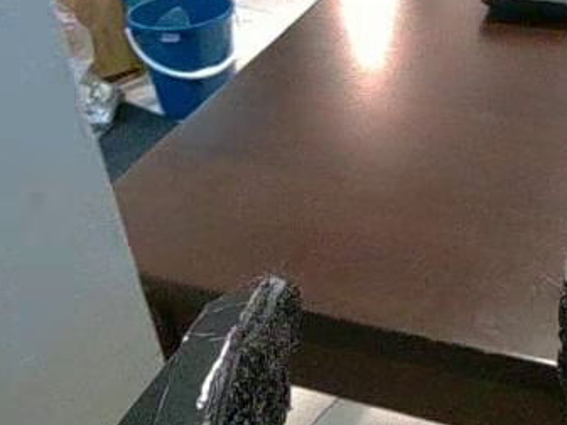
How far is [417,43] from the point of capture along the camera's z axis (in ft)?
1.65

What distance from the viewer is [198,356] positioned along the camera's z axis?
0.09 metres

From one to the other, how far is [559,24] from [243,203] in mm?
304

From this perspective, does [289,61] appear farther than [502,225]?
Yes

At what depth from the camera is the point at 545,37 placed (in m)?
0.49

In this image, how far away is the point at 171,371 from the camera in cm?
8.7

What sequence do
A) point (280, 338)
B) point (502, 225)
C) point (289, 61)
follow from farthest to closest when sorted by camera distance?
point (289, 61), point (502, 225), point (280, 338)

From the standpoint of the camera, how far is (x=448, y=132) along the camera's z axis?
1.280 feet

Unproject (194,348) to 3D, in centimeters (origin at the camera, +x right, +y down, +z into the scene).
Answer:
(-1.1, 1.7, 9.0)

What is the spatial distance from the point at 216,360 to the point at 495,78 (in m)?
0.40

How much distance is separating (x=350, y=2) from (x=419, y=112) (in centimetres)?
20.9

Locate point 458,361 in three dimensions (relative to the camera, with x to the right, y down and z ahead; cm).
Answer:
(6.7, 5.8, 26.3)

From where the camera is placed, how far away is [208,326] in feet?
0.31

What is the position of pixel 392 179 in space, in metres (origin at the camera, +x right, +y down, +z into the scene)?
(0.056, -0.017, 0.357)

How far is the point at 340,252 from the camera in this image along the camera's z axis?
0.31 metres

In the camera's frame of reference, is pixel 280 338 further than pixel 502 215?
No

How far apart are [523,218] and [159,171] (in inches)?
7.71

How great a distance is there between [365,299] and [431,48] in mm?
270

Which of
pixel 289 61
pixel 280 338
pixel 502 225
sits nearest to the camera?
pixel 280 338

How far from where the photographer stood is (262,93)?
45.6 cm

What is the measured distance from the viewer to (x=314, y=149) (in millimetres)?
390

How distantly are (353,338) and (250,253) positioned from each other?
6.4 cm
